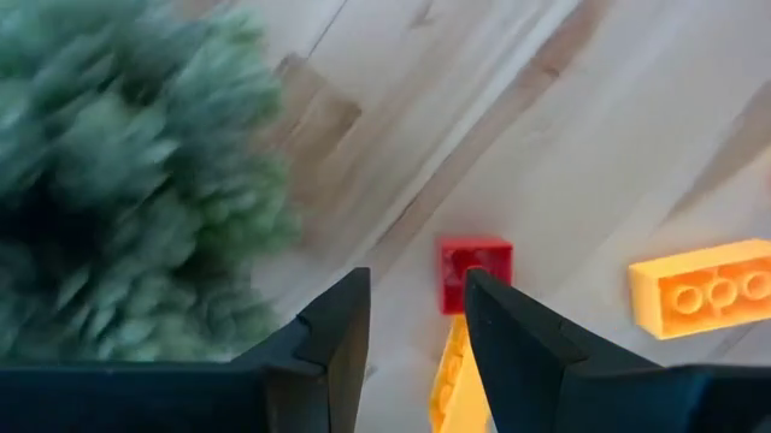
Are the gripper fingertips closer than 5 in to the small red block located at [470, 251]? Yes.
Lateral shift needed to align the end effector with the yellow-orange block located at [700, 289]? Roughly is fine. 5 in right.
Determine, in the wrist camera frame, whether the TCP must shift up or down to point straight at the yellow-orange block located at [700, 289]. Down.
